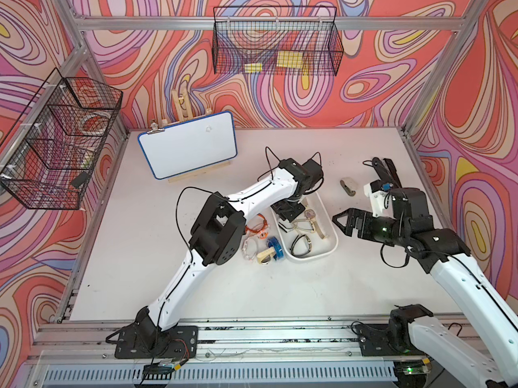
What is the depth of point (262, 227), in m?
0.92
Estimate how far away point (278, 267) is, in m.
0.87
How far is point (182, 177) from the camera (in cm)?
103.9
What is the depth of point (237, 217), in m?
0.57
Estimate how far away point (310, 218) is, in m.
0.96
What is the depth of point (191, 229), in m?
0.63
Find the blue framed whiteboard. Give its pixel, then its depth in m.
(184, 146), 0.913 m
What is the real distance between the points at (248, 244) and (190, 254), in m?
0.33
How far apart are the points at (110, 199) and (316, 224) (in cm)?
70.1
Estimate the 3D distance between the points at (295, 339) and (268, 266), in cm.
19.7
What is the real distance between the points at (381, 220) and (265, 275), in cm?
37.2
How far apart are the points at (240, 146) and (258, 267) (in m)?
0.52
